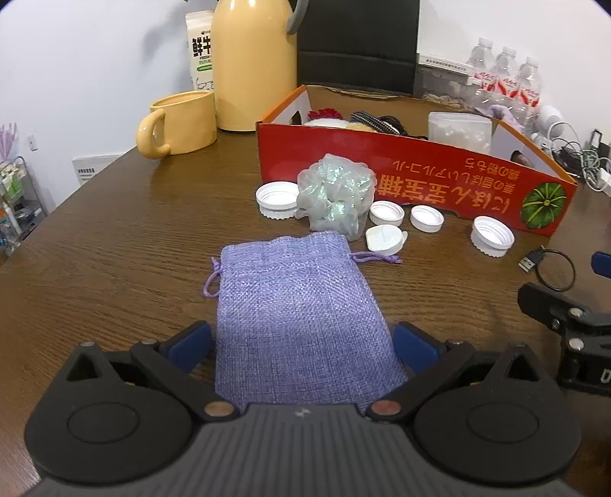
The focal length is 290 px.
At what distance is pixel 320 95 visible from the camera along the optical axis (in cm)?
38.7

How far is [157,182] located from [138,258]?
0.138 metres

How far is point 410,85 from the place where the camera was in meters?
0.429

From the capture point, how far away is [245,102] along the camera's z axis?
0.377 meters

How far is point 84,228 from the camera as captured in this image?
0.770 ft

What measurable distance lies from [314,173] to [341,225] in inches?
1.61

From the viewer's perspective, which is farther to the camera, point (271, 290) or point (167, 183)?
point (167, 183)

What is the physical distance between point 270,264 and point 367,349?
82mm

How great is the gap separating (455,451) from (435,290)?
151 millimetres

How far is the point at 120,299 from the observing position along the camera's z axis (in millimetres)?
170

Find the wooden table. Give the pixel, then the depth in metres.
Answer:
[115,237], 0.222 metres

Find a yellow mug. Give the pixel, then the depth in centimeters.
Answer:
(180, 124), 32.9 centimeters

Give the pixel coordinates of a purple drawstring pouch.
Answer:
(298, 302)

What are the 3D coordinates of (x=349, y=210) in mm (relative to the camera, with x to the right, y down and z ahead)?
(32, -30, 191)

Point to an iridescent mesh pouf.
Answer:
(336,195)

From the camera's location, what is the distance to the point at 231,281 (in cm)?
17.6

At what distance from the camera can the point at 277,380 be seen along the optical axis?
5.16 inches

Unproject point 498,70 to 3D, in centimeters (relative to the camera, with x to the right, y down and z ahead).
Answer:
(41.0, -38.9, 39.7)

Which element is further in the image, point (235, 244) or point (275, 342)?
point (235, 244)

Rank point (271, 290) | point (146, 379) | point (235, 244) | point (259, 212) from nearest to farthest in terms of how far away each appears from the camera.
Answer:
point (146, 379) < point (271, 290) < point (235, 244) < point (259, 212)

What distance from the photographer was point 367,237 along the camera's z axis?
20.6 centimetres
